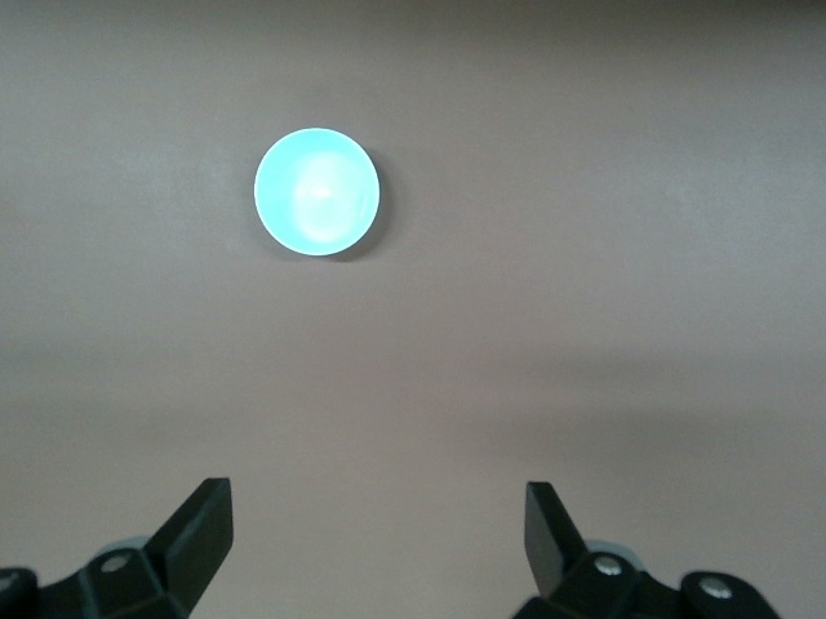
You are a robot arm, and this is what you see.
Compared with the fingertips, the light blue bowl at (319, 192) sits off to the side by 0.085m to the left.
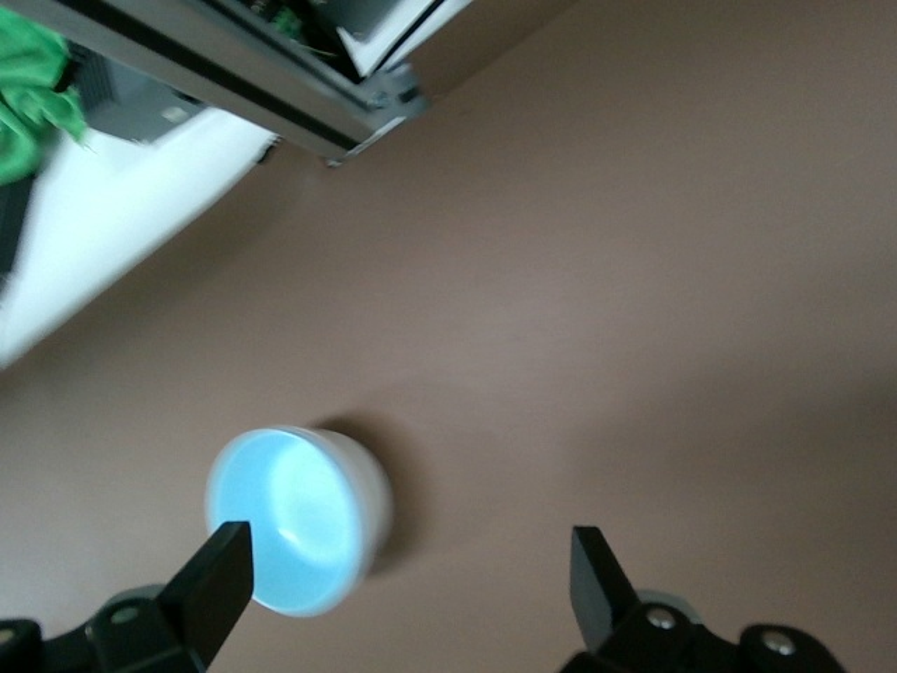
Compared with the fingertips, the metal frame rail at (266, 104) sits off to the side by 0.087m to the left.
